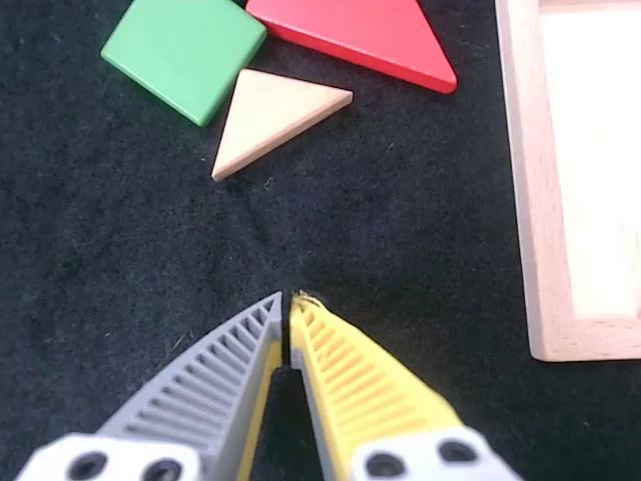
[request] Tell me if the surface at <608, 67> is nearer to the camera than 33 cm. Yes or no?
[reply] yes
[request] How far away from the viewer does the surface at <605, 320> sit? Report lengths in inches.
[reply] about 5.3 in
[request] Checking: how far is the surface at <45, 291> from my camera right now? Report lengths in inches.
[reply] about 5.5 in
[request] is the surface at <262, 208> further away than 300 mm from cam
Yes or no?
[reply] no
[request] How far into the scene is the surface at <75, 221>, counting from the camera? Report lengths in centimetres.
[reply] about 14.1 cm
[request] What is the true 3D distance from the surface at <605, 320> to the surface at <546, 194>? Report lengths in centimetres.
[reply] about 4.0 cm
